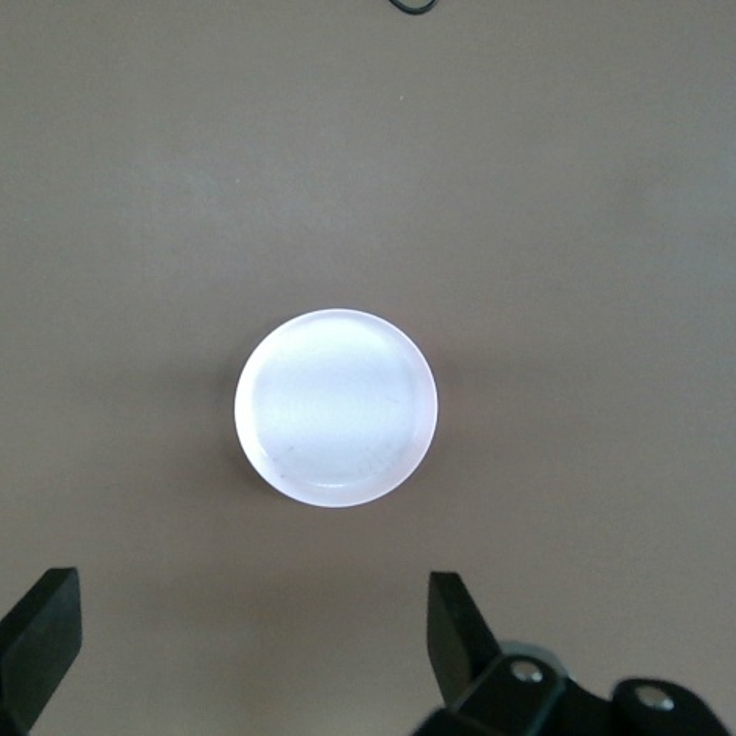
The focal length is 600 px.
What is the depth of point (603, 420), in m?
0.567
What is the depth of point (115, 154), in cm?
52.1
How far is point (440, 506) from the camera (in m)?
0.577
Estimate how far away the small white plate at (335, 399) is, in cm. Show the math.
Physical span ≈ 18.4 cm
Edge pixels: (235, 408), (436, 408)
Span in the image = 436 - 235 = 201 px
Distance = focal length · physical span / span in the image = 600 · 18.4 / 201 = 54.9 cm
